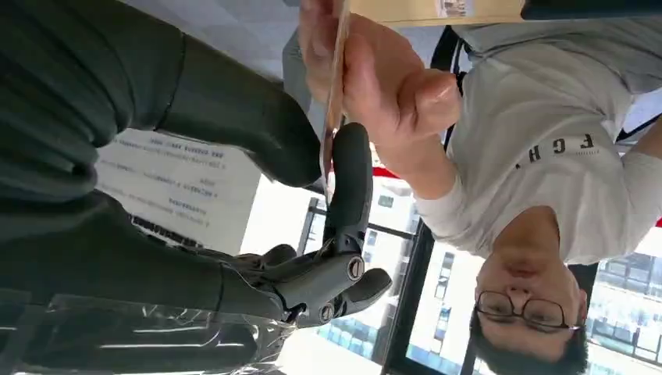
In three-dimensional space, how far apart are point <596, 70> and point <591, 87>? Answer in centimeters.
3.4 cm

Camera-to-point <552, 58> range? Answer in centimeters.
66.5 cm

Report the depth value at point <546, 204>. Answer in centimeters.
59.9 cm

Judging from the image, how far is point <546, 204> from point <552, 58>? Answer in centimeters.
30.0 cm

